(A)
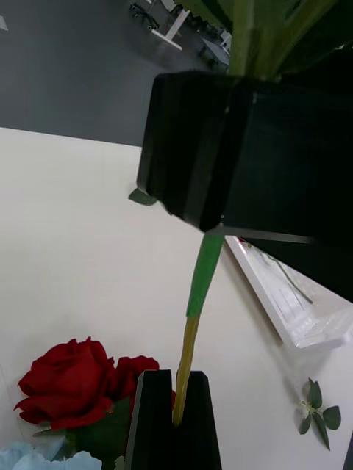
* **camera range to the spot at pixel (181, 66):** 395 centimeters.
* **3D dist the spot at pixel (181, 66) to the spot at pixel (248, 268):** 413 centimeters.
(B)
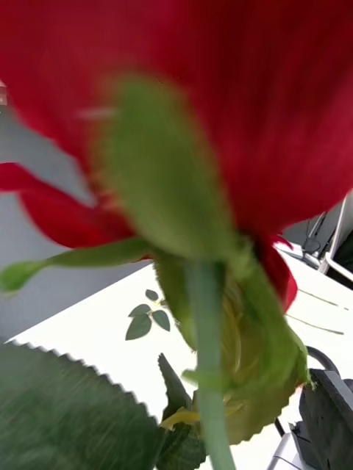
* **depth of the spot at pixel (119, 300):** 66 centimeters.
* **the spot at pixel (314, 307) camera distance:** 77 centimeters.
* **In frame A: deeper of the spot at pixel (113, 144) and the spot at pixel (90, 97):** The spot at pixel (90, 97).
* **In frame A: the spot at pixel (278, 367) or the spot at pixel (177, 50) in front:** The spot at pixel (278, 367).
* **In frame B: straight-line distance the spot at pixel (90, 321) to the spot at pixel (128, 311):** 8 centimeters.
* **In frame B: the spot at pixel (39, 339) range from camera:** 53 centimeters.
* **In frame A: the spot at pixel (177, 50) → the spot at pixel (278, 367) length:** 477 centimeters.
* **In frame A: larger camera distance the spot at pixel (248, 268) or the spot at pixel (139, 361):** The spot at pixel (248, 268).
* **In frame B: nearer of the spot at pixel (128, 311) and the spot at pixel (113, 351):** The spot at pixel (113, 351).
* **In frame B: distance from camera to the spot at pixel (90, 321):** 59 centimeters.
